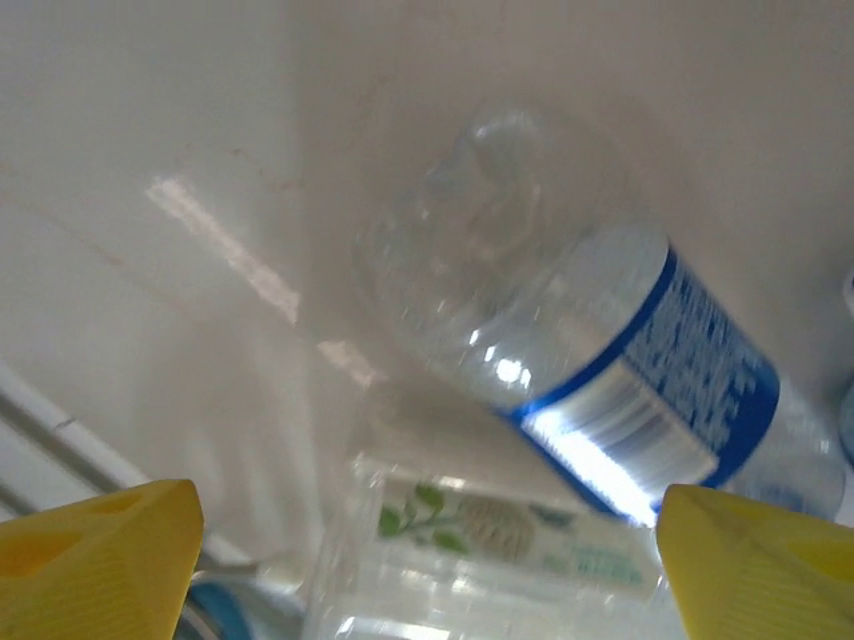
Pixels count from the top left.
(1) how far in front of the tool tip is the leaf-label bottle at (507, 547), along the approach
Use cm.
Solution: 2.6 cm
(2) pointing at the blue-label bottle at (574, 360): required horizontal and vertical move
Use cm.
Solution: Right 2.6 cm and up 2.2 cm
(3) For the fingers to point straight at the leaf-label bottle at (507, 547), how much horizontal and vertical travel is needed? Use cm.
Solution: Right 2.0 cm and down 4.2 cm
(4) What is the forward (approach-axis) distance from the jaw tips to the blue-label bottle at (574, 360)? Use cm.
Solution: 1.5 cm
